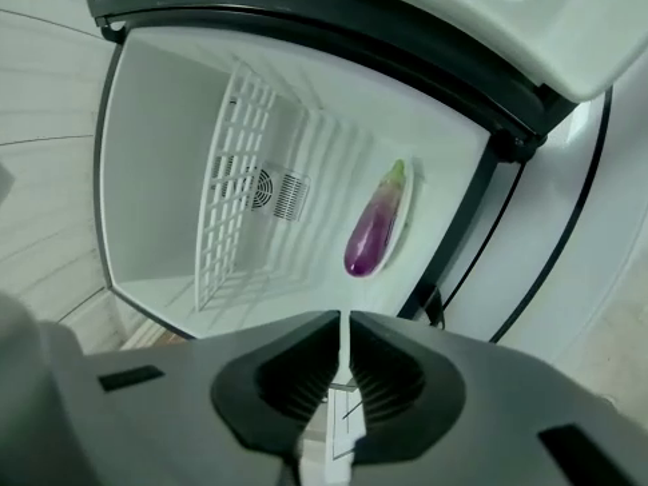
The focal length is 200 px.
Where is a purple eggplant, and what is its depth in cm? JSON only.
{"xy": [374, 234], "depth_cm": 26.0}
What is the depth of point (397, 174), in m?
0.28
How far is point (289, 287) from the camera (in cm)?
40.6
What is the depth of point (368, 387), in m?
0.09
